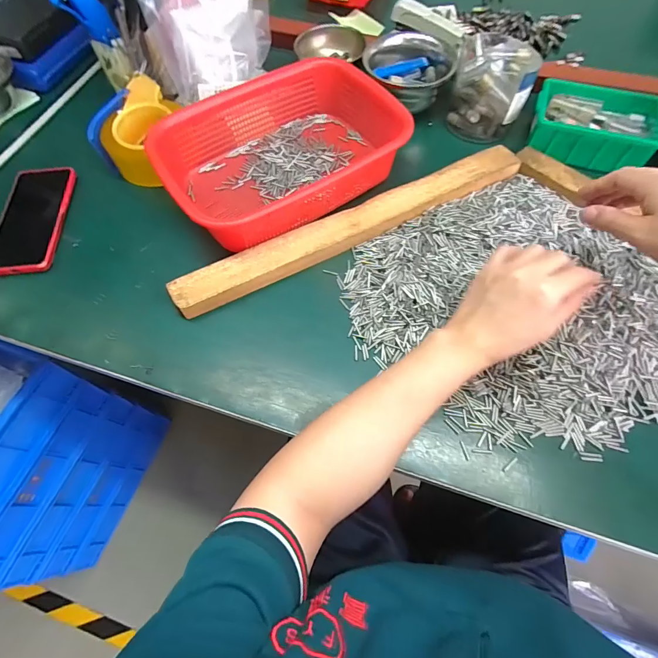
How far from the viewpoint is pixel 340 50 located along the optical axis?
0.570 metres

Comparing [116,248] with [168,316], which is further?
[116,248]

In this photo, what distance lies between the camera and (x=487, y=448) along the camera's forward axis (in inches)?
13.28

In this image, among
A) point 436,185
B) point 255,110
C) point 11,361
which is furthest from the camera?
point 11,361

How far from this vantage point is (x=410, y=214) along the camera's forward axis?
44.2 centimetres

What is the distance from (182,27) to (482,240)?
1.526 feet

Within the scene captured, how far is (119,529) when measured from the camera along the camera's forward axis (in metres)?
1.002

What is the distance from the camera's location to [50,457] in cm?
70.6

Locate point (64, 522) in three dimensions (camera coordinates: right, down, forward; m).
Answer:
(-0.568, 0.415, 0.795)

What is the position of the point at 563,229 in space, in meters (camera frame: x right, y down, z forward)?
(0.275, -0.117, 0.434)

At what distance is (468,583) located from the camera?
25.8 centimetres

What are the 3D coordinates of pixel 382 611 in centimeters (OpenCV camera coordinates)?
(3.5, 18.2, 23.8)

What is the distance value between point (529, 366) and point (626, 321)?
0.115 metres

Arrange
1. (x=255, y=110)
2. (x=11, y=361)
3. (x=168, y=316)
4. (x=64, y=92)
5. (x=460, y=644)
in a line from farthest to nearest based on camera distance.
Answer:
(x=11, y=361) → (x=64, y=92) → (x=255, y=110) → (x=168, y=316) → (x=460, y=644)

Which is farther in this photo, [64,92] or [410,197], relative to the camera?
[64,92]

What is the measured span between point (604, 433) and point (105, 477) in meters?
0.981

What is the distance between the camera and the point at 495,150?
471 millimetres

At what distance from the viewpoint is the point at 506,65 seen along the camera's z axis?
18.11 inches

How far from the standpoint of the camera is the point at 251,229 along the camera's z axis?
40.0cm

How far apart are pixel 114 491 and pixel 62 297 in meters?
0.716

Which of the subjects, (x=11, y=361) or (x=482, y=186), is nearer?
(x=482, y=186)

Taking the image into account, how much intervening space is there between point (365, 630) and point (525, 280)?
0.873ft

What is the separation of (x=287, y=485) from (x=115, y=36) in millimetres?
573
